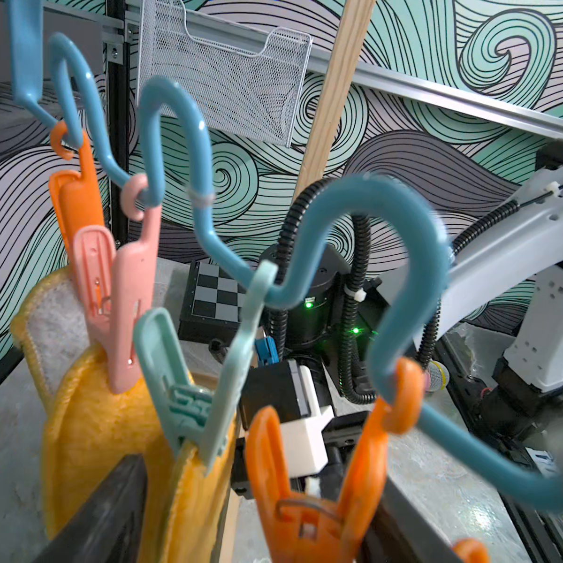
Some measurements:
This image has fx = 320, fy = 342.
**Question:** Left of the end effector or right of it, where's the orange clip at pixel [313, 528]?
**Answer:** For the orange clip at pixel [313, 528], it's right.

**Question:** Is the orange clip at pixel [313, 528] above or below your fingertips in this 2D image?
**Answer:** The orange clip at pixel [313, 528] appears below the fingertips in the 2D image.

